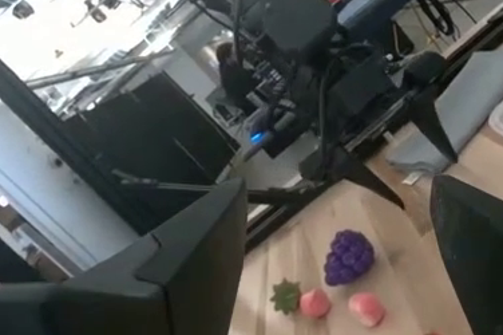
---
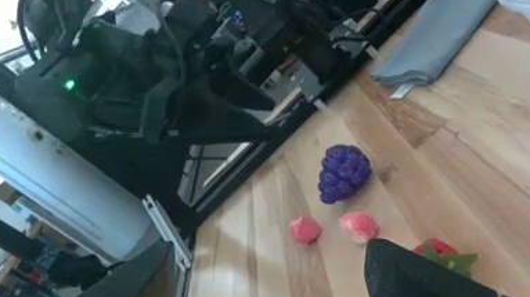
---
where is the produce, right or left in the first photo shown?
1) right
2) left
1

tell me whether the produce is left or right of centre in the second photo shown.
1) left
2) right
2

